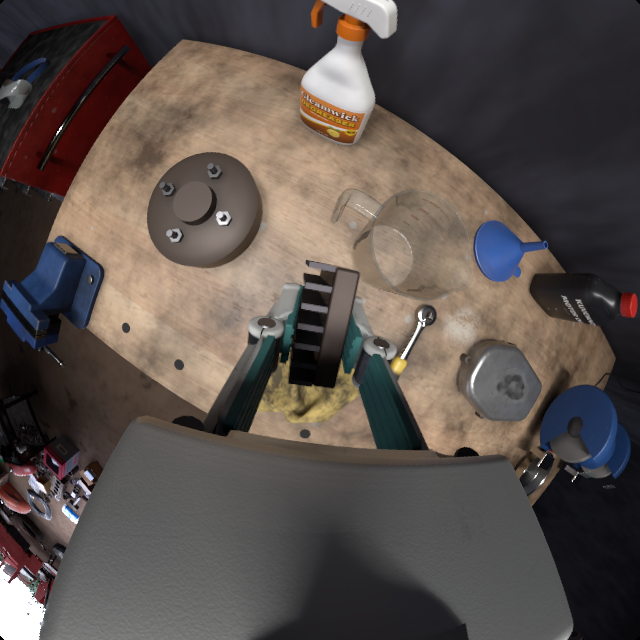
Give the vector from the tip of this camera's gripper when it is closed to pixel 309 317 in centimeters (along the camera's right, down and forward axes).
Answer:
(-0.6, 0.1, -0.8)

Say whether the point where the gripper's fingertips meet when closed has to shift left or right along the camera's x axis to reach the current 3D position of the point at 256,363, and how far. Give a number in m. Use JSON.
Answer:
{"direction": "left", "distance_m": 0.024}

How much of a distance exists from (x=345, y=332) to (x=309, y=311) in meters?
0.04

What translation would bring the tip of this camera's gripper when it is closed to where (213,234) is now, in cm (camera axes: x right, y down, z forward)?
(-13.9, -11.0, 15.2)

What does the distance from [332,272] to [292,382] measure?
0.07m

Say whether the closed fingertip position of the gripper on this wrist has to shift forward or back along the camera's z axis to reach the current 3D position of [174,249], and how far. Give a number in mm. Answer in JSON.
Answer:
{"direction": "forward", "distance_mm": 150}

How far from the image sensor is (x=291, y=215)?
385mm

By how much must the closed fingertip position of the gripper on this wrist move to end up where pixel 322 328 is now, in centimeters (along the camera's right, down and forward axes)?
(0.1, 0.7, -2.5)

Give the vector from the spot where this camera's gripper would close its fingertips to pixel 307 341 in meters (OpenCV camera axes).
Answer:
(-0.007, 0.015, -0.018)

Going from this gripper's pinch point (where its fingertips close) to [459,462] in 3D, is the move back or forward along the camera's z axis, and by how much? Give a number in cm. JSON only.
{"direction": "back", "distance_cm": 12.0}

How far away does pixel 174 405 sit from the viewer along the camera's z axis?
129.5 cm

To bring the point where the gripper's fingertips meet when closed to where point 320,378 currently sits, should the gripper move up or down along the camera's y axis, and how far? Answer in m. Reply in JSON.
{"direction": "down", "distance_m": 0.036}

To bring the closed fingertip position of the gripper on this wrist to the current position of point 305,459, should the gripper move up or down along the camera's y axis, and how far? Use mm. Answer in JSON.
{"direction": "down", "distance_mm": 30}

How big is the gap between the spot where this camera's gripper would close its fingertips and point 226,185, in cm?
26.1

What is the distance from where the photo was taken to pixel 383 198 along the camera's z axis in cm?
39.2

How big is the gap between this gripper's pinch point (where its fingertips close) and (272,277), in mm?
241

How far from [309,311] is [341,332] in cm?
4.2

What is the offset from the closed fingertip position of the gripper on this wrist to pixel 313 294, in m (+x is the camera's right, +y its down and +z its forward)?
(-0.004, -0.015, 0.014)

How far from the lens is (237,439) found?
5.2cm

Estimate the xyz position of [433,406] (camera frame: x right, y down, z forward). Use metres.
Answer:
(0.205, 0.157, 0.445)
